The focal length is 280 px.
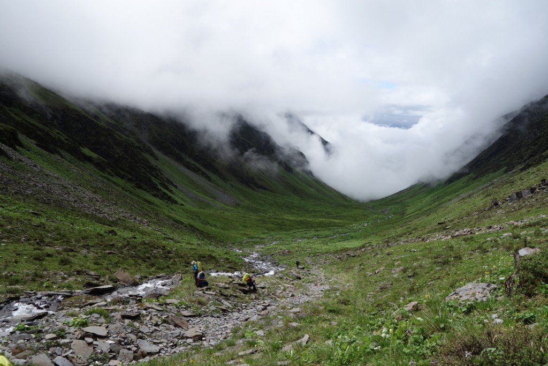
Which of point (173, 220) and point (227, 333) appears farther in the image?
point (173, 220)

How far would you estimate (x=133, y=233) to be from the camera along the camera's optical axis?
4766cm

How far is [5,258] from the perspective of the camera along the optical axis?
23875 millimetres

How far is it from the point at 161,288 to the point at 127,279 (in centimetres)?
367

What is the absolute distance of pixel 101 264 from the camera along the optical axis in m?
28.8

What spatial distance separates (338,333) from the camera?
1082 cm

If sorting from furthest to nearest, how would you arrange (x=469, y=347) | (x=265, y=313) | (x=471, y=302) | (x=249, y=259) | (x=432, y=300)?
(x=249, y=259)
(x=265, y=313)
(x=432, y=300)
(x=471, y=302)
(x=469, y=347)

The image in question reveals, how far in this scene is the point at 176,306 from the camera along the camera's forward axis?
19359 mm

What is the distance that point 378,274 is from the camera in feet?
88.5

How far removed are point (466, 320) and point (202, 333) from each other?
1361 centimetres

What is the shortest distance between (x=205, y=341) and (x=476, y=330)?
43.3ft

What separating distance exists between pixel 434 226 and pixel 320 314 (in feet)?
150

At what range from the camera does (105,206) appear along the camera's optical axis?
199 feet

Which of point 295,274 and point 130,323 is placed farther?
point 295,274

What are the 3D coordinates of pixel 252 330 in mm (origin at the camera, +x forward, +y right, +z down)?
(15047, -1177, 8024)

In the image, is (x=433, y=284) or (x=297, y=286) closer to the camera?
(x=433, y=284)

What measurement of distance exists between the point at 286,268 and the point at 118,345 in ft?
113

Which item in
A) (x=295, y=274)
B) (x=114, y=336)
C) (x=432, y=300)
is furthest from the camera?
(x=295, y=274)

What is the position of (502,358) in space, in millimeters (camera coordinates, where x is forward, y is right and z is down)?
(4992, 4114, 3164)

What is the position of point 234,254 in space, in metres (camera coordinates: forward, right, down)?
(55.91, -7.94, 14.37)

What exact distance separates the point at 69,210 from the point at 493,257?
5808cm

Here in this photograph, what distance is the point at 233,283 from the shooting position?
87.4 ft

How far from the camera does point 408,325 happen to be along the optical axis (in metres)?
8.85
